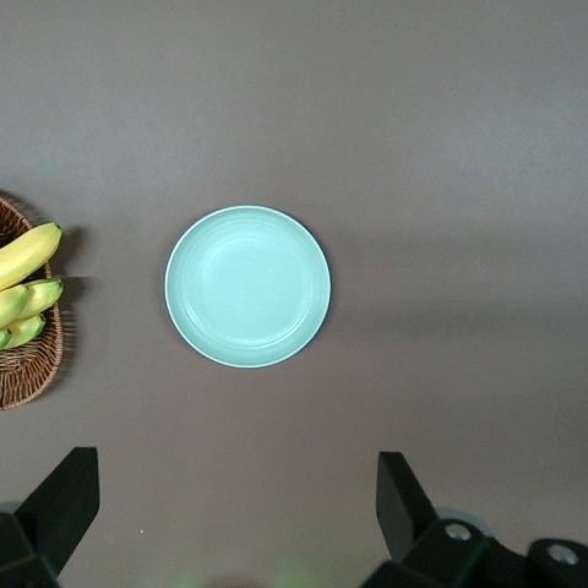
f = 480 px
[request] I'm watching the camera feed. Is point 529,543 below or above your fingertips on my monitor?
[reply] Below.
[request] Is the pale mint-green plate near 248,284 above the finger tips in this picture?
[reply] Yes.
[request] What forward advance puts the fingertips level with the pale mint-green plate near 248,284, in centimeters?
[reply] About 43.2 cm.
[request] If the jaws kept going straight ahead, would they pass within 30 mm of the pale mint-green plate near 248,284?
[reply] No.
